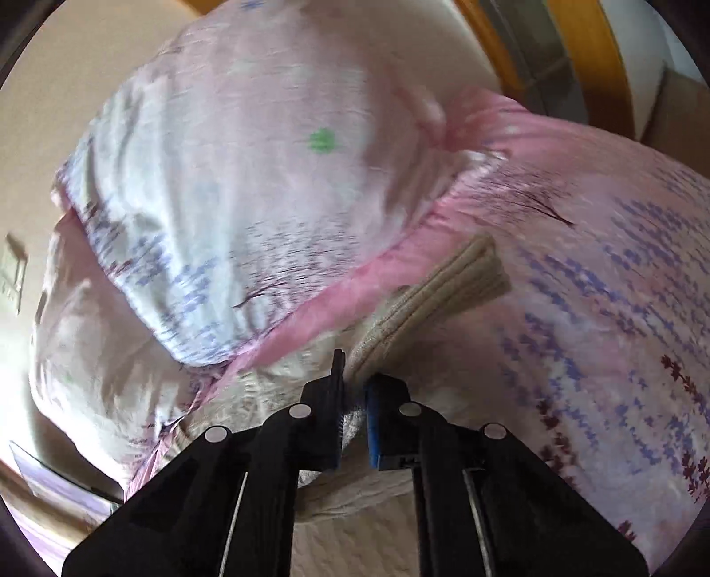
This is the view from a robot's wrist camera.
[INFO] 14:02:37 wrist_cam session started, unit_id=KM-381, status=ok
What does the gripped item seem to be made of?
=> It seems to be made of soft knitted fabric.
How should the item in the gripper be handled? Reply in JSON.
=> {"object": "beige garment", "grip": "gentle but firm pinch", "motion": "lift slowly", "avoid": "snagging or stretching the fabric"}
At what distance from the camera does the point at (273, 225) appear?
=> 22.5cm
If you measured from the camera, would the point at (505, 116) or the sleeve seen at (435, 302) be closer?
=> The sleeve seen at (435, 302)
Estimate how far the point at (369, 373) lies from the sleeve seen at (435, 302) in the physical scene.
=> 3.7cm
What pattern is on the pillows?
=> Floral and tree-branch print
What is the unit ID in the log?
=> KM-381
